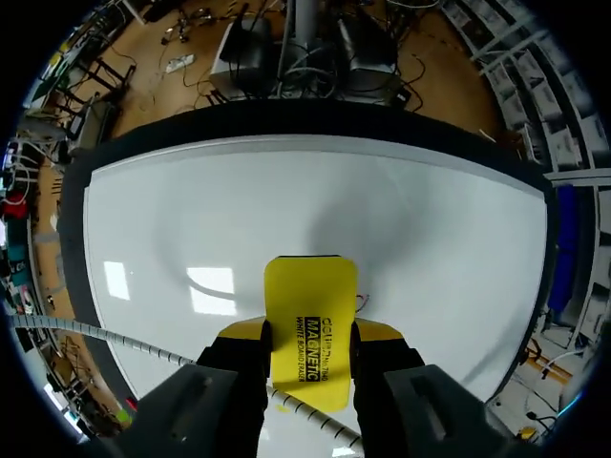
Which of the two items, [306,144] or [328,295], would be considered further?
[306,144]

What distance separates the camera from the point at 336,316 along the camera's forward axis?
92mm

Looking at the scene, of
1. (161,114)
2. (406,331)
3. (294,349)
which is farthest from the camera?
(161,114)

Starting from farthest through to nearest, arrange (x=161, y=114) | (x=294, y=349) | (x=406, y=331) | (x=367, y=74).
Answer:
(x=161, y=114), (x=367, y=74), (x=406, y=331), (x=294, y=349)

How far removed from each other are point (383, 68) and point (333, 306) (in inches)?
36.81

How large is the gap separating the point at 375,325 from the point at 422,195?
15.1cm

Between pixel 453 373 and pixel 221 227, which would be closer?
pixel 221 227

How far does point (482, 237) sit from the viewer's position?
0.19 m

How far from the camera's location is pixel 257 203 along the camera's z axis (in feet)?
0.56

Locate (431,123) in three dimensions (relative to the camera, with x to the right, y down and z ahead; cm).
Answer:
(14.3, -13.1, 18.2)

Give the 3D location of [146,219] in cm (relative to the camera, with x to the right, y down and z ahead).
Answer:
(-17.7, -1.5, 16.4)

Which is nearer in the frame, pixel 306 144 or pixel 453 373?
pixel 306 144

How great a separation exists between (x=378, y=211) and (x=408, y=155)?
0.07 m

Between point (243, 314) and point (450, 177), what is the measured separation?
10.38 inches

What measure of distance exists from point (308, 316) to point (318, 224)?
0.321ft

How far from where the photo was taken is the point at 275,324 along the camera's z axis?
0.09 m

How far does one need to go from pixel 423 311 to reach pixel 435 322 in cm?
3.2

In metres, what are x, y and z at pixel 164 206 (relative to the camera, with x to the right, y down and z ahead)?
(-0.149, -0.028, 0.165)

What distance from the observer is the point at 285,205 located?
17.4 cm

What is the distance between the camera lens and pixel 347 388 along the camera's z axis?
3.49 inches

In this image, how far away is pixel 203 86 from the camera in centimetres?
84.5

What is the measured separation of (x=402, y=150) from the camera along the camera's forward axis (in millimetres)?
176

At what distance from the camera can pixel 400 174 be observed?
0.18 metres
